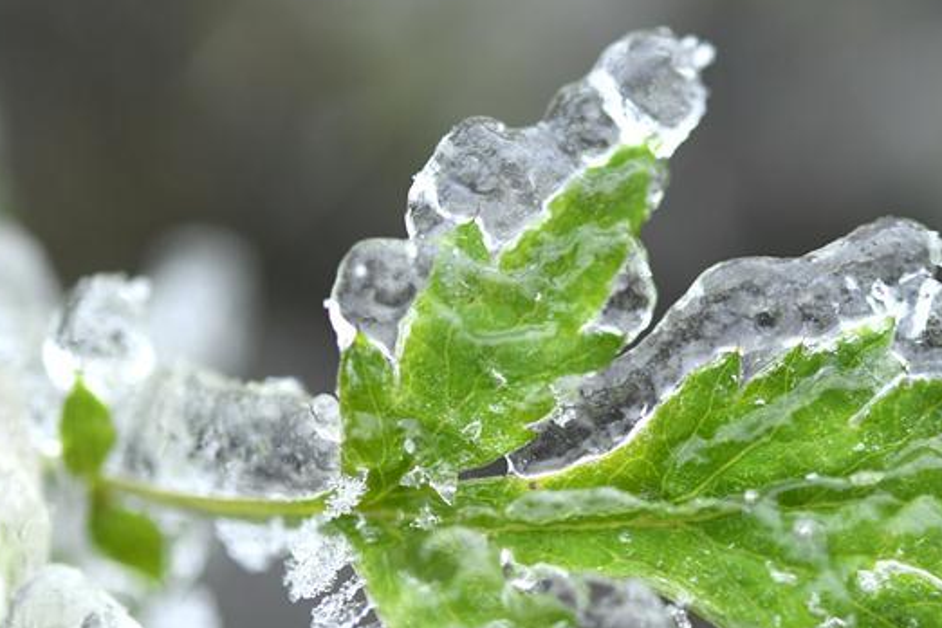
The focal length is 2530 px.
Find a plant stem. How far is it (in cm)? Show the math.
Position in the image: (217, 504)
Endpoints: (94, 484), (322, 511)
Apparent size = sqrt((322 - 94)^2 + (511 - 484)^2) = 230 px
True size: about 1.1 cm
Depth = focal length * true size / apparent size = 2530 * 1.1 / 230 = 12.1 cm
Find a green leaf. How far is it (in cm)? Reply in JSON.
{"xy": [829, 507], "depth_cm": 11.4}
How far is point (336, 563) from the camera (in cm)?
11.7
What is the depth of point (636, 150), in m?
0.113
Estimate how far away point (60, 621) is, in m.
0.120
